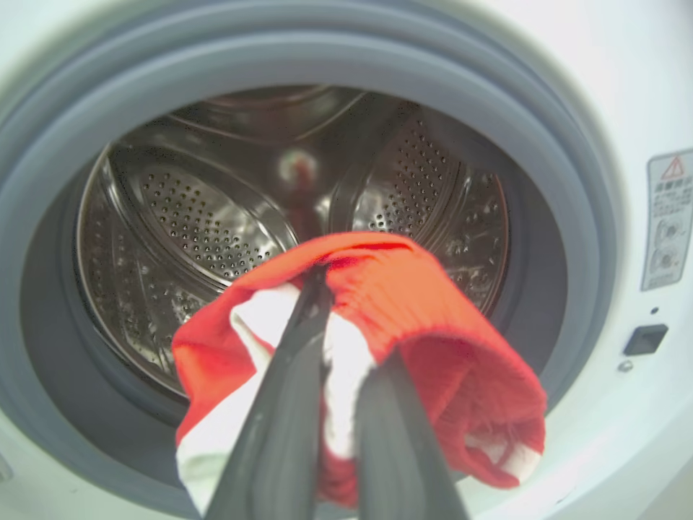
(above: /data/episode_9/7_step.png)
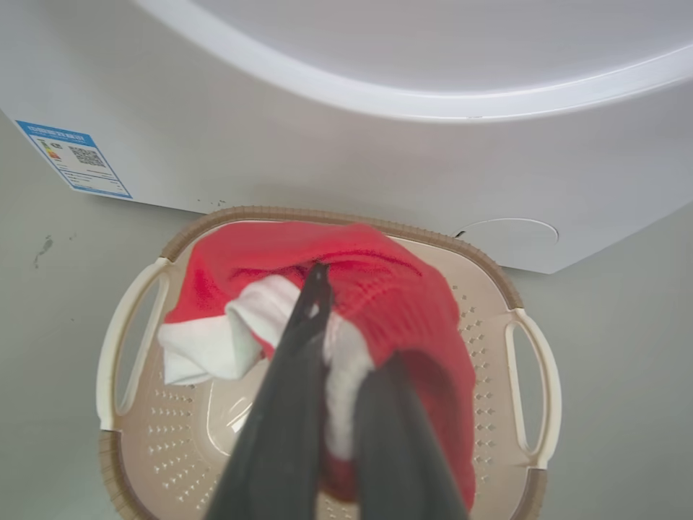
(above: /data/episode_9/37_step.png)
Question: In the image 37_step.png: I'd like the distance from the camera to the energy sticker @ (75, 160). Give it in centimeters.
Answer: 35.5 centimetres

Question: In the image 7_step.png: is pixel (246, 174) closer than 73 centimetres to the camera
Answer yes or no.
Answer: yes

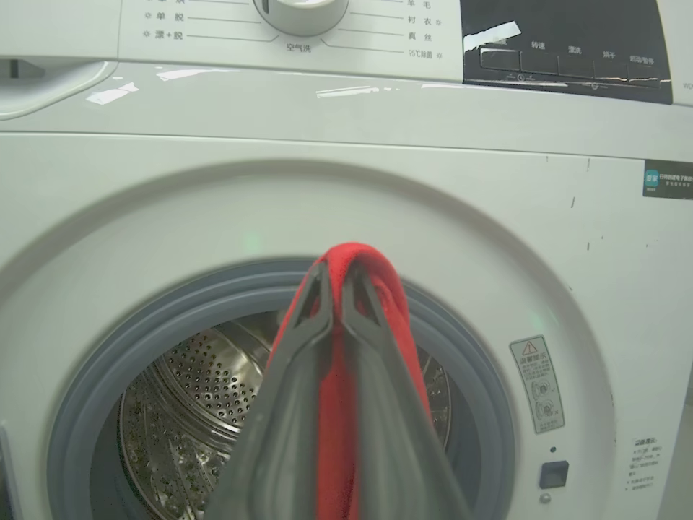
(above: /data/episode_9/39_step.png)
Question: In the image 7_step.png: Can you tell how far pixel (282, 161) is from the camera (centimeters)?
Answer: 51.4 centimetres

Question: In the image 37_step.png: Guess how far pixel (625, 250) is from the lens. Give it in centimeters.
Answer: 54.6 centimetres

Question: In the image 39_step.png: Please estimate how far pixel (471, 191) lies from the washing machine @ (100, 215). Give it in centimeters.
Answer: 22.3 centimetres

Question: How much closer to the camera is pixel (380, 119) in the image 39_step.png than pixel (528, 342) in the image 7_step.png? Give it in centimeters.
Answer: 3.2 centimetres

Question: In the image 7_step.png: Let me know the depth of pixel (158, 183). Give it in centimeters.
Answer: 53.1 centimetres

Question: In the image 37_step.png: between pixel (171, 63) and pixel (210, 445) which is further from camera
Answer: pixel (210, 445)

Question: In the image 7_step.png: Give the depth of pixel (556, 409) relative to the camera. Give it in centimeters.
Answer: 25.1 centimetres

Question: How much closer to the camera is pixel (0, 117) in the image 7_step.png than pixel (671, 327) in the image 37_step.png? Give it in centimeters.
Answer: 38.3 centimetres

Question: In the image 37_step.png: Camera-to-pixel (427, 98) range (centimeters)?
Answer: 25.3 centimetres

